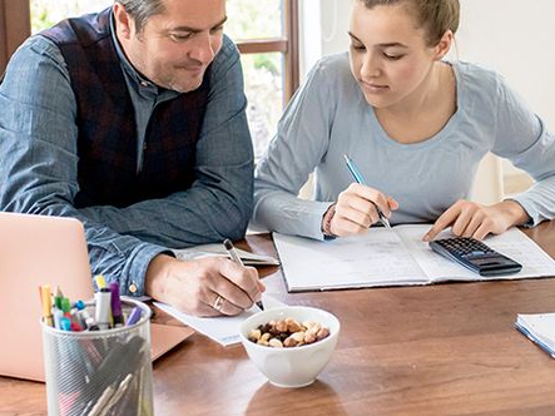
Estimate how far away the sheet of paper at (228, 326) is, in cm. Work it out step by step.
Edges: (158, 309), (287, 305)
True size parallel to the image plane ≈ 17.7 cm
Size in pixels = √((287 − 158)² + (309 − 305)²) = 129 px
Focal length ≈ 1070 px
Distance from the camera = focal length × true size ÷ size in pixels = 1070 × 17.7 ÷ 129 = 146.8 cm
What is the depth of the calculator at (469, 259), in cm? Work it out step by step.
Edges: (441, 237), (513, 274)
True size parallel to the image plane ≈ 13.3 cm
Size in pixels = √((513 − 441)² + (274 − 237)²) = 81 px
Distance from the camera = focal length × true size ÷ size in pixels = 1070 × 13.3 ÷ 81 = 175.7 cm
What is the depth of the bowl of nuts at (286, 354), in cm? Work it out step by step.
Edges: (241, 337), (339, 337)
True size parallel to the image plane ≈ 11.9 cm
Size in pixels = 339 − 241 = 98 px
Distance from the camera = focal length × true size ÷ size in pixels = 1070 × 11.9 ÷ 98 = 129.9 cm
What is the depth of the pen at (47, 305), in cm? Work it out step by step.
Edges: (45, 285), (49, 325)
True size parallel to the image plane ≈ 4.3 cm
Size in pixels = √((49 − 45)² + (325 − 285)²) = 40 px
Distance from the camera = focal length × true size ÷ size in pixels = 1070 × 4.3 ÷ 40 = 115.0 cm
